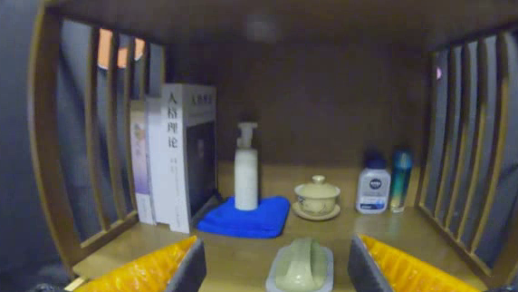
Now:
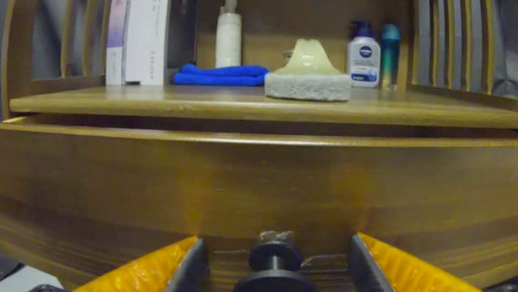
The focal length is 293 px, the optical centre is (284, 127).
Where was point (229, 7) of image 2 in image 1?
[245, 141]
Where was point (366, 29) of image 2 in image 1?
[378, 161]
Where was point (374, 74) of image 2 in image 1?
[382, 203]
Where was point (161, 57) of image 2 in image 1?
[185, 210]
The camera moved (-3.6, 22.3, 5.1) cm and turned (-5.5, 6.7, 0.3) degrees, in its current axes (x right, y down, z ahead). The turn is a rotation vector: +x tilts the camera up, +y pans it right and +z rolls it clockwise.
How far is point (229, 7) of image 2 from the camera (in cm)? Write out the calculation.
Same point in image 1: (245, 141)
Lens distortion: too large to triangulate
Estimated depth ~ 48.4 cm
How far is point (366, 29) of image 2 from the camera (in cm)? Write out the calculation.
Same point in image 1: (378, 161)
Lens distortion: too large to triangulate
Estimated depth ~ 49.7 cm
